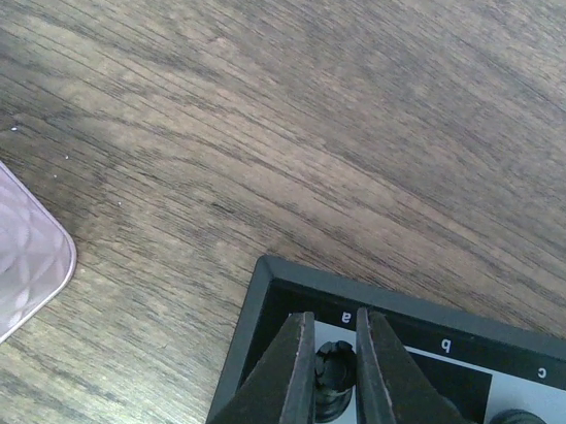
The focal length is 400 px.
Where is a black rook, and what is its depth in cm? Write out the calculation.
Pixel: (335, 377)
Opposite edges: (335, 341), (335, 419)
Apparent size = 419 - 341 = 78 px
Physical size ≈ 2.1 cm
Depth = focal length · physical size / apparent size = 400 · 2.1 / 78 = 10.8 cm
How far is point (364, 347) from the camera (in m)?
0.079
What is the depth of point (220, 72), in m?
0.146
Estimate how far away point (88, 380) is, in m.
0.121
